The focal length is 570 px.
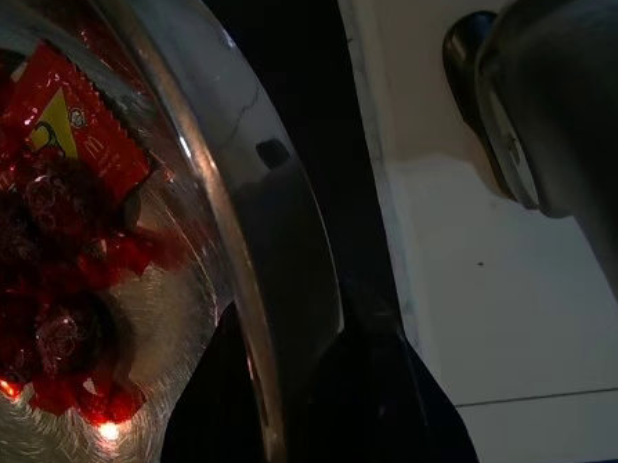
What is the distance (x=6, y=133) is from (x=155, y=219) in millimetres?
44

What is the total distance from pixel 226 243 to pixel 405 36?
0.62m

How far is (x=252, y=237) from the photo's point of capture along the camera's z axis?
6.4 cm

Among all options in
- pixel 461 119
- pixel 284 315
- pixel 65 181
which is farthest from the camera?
pixel 461 119

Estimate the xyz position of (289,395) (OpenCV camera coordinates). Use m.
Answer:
(-0.002, 0.020, 0.067)

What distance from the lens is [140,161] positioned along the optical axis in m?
0.13

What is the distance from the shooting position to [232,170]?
0.211ft

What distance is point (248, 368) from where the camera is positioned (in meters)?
0.07

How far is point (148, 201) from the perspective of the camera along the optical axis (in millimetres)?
133

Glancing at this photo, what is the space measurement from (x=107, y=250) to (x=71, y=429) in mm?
57

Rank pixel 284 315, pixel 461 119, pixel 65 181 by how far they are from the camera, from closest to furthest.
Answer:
pixel 284 315 < pixel 65 181 < pixel 461 119

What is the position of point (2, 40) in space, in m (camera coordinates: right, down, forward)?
(-0.071, -0.044, 0.127)

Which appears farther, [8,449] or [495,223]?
[495,223]

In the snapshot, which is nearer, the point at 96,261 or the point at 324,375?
the point at 324,375

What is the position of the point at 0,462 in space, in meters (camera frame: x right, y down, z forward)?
(-0.093, 0.070, 0.161)

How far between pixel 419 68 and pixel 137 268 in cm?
56.1

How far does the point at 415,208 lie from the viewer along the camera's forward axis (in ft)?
2.24

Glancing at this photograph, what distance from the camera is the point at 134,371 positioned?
0.485 ft

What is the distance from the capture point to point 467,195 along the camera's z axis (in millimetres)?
674

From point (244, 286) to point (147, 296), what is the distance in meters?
0.09

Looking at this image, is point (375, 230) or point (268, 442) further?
point (375, 230)

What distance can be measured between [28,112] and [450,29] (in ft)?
1.86

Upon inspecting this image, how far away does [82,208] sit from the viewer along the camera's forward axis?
0.13m
